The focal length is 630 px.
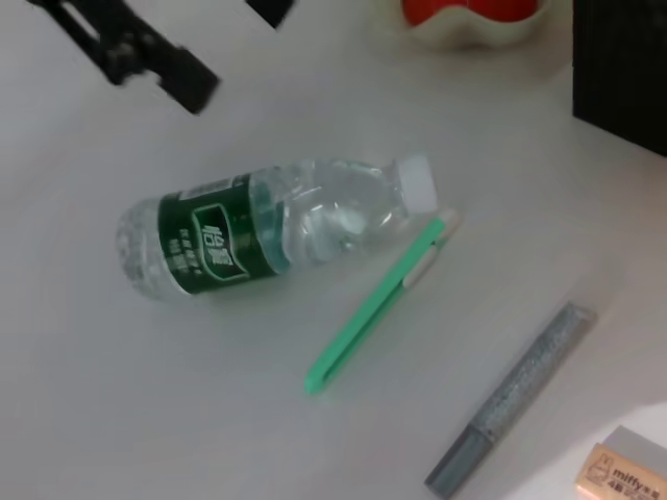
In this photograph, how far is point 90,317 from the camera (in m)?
0.40

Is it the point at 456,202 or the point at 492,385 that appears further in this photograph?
the point at 456,202

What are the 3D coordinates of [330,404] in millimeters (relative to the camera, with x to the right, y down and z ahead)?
(-5, 78, 320)

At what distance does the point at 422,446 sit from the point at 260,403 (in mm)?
89

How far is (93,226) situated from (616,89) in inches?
13.40

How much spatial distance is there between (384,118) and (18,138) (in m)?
0.31

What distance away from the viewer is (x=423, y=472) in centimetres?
28.9

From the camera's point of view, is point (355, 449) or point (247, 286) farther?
point (247, 286)

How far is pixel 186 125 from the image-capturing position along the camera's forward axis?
1.544 ft

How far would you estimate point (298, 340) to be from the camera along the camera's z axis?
1.135 feet

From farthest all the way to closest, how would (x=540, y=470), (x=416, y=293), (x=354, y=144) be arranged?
(x=354, y=144) → (x=416, y=293) → (x=540, y=470)

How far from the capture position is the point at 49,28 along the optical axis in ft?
2.00

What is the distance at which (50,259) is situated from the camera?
43.6cm

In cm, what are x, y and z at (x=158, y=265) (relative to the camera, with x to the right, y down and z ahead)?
(-9.9, 0.7, 34.5)

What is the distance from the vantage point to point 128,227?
13.94 inches

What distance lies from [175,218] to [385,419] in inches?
6.01

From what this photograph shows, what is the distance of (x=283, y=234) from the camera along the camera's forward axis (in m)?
0.34

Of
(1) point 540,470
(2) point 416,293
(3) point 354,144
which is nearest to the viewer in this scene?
(1) point 540,470

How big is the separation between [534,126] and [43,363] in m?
0.33

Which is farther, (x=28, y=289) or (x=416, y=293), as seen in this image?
(x=28, y=289)

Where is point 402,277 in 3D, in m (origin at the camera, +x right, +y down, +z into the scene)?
(0.033, 0.014, 0.339)

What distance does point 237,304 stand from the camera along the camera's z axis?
0.37 m

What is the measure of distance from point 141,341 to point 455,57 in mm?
273
